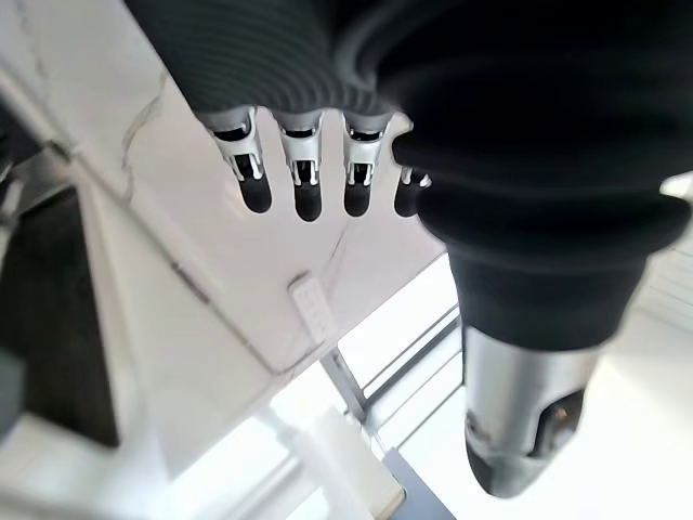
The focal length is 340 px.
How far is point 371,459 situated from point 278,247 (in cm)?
61.9

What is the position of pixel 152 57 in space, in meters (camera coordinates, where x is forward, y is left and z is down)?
(0.450, 0.261, -0.291)

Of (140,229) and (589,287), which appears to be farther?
(140,229)

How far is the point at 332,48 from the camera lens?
0.199 ft

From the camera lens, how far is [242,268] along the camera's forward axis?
2.205ft

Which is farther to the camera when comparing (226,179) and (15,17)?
(226,179)

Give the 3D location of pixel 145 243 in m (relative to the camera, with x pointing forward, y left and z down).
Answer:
(0.543, 0.325, -0.056)

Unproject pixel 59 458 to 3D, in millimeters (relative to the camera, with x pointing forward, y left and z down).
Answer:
(91, 78, 48)

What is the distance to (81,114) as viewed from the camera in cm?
43.2

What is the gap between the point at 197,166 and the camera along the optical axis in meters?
0.539

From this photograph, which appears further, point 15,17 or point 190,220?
point 190,220

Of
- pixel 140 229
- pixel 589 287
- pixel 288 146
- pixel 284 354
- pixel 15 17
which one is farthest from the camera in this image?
pixel 284 354

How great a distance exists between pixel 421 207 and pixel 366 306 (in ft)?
3.026

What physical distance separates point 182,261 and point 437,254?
759 millimetres

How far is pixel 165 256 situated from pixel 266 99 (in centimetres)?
56.9

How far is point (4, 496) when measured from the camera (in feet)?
0.246

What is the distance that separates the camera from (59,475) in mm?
87

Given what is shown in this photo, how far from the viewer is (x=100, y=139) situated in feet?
1.493

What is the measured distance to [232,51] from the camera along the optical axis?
6.8 cm

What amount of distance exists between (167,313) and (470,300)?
26.00 inches

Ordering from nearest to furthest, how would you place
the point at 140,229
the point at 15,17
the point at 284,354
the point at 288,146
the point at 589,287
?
the point at 589,287 < the point at 288,146 < the point at 15,17 < the point at 140,229 < the point at 284,354

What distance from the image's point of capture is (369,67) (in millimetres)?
61
